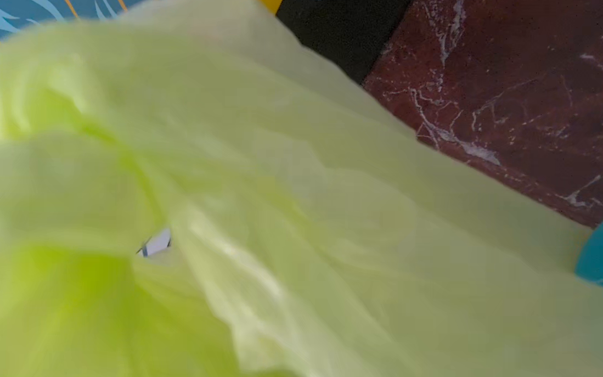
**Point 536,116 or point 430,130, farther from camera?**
Point 430,130.

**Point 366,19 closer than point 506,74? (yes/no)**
No.

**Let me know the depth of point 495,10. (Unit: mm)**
Roughly 320 mm.

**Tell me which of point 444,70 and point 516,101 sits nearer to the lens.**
Point 516,101.

